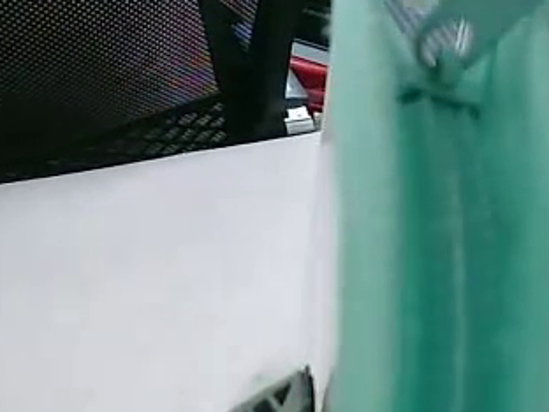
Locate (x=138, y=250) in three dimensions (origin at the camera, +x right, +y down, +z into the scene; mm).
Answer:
(-62, 21, 372)

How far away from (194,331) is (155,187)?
0.354 ft

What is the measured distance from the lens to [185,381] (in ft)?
1.009

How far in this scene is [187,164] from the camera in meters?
0.428

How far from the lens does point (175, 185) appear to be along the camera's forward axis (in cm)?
41.3

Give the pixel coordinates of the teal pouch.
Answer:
(447, 337)

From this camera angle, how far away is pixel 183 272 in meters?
0.359

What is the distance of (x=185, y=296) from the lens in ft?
1.136

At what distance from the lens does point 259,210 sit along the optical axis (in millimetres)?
393

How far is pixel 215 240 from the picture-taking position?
376 millimetres

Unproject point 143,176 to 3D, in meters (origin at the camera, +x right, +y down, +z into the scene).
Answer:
(-0.067, -0.015, 0.421)

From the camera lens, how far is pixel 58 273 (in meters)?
0.363
